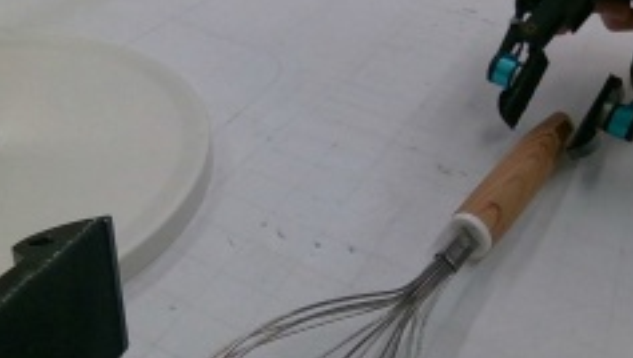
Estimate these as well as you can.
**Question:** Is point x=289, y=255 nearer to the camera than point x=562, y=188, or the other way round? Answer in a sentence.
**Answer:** Point x=289, y=255 is the nearer one.

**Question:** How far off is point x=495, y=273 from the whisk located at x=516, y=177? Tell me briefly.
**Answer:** About 4.5 centimetres.

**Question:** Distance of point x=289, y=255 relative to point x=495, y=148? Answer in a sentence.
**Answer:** It's about 13.6 centimetres.

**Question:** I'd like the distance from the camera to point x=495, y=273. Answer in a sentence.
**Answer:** It's roughly 23.7 centimetres from the lens.

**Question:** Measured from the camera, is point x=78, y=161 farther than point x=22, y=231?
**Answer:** Yes

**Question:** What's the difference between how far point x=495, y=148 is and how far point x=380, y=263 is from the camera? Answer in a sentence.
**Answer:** It's 7.0 centimetres farther away.

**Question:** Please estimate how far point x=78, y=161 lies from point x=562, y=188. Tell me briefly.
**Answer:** Approximately 22.9 centimetres.

